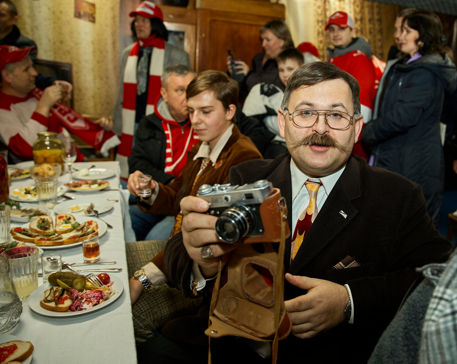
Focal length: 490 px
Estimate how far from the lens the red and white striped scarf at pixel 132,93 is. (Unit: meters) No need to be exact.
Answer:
2.9 m
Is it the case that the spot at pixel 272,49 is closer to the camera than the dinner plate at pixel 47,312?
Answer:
no
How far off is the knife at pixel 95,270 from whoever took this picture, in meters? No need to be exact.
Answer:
1.2 m
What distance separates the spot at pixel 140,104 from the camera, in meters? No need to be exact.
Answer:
2.9 m
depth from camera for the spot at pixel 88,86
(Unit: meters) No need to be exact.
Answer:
3.2 m
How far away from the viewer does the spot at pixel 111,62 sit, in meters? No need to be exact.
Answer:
3.3 m
